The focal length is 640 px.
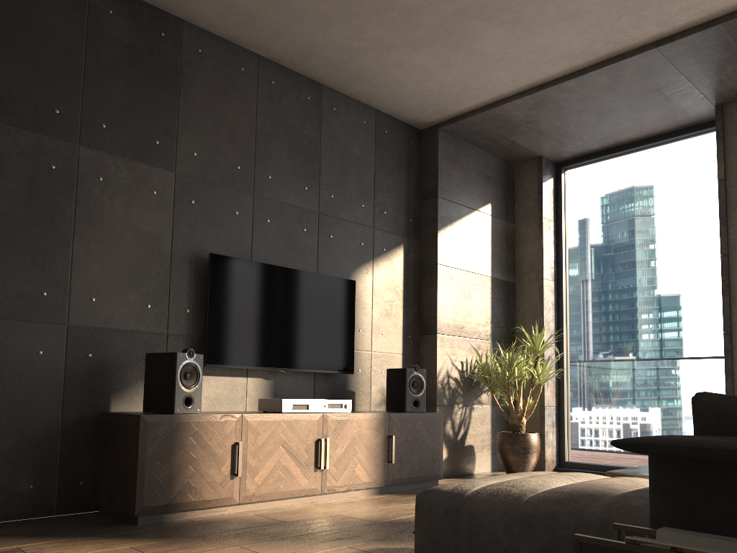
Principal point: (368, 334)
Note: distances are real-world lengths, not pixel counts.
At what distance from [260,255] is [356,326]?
3.33 feet

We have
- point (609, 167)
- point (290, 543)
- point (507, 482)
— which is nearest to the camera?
point (507, 482)

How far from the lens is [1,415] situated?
3.23 meters

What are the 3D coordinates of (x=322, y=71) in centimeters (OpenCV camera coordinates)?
(-34, -195, 471)

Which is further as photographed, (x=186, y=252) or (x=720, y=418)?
(x=186, y=252)

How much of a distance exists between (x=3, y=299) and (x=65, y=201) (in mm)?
636

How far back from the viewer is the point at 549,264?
6.10 metres

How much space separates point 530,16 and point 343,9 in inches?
46.3

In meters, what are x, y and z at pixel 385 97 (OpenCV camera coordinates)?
(0.14, -1.90, 5.10)

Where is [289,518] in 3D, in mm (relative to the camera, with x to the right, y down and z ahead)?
(-427, 993, 3443)

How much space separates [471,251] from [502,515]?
13.3ft

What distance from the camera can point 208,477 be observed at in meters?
3.44

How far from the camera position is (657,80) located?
4.66 meters

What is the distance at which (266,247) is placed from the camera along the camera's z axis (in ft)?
14.6

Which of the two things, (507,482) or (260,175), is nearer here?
(507,482)

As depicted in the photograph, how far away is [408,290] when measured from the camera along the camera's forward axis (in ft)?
17.9

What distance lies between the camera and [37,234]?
134 inches

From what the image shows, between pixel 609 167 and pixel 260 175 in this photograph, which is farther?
pixel 609 167

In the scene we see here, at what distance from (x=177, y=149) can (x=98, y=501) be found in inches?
85.1

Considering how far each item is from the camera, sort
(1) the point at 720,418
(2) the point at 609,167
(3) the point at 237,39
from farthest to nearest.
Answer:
(2) the point at 609,167 > (3) the point at 237,39 > (1) the point at 720,418

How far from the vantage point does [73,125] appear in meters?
3.56

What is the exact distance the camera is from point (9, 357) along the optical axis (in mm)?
3269

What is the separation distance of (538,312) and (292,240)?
2654 mm
